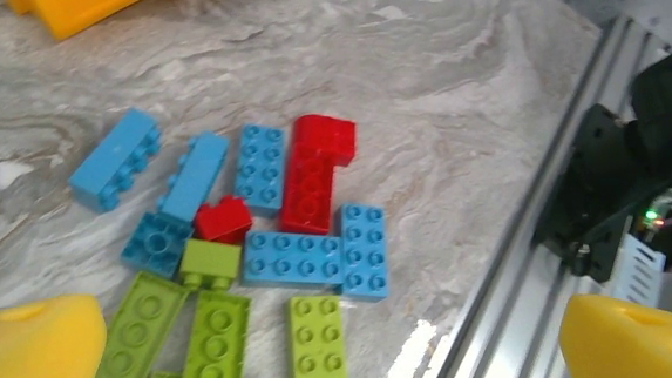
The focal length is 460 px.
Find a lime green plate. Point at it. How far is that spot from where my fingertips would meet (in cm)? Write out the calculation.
Where the fingertips would meet: pixel (331, 321), depth ~ 9.3 cm
Lime green plate: pixel (321, 350), depth ~ 27.2 cm
Forward = object depth - fingertip depth = 27.2 - 9.3 = 17.9 cm
Right of the fingertips ~ -0.3 cm
Down from the fingertips ~ 8.4 cm
Straight-line distance = sqrt(forward**2 + right**2 + down**2) = sqrt(17.9**2 + (-0.3)**2 + 8.4**2) = 19.8 cm
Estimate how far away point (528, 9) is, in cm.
55.6
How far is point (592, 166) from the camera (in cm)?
40.9
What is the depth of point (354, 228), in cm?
31.6
